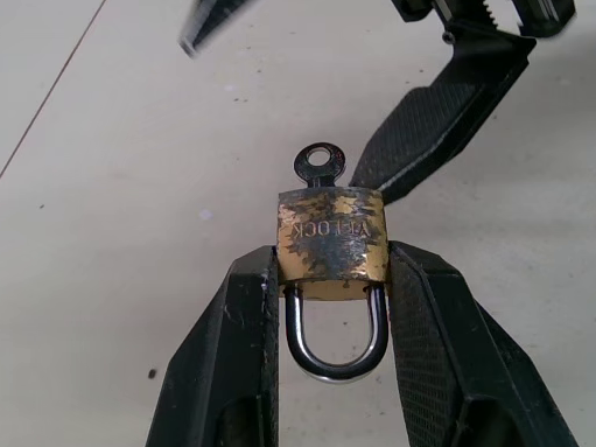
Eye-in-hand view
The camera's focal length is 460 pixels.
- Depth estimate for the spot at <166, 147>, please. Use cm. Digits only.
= 21.9
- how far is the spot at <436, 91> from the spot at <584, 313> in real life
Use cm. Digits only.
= 9.7
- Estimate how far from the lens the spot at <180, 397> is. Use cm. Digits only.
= 6.2
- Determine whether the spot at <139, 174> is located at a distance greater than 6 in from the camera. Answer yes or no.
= yes
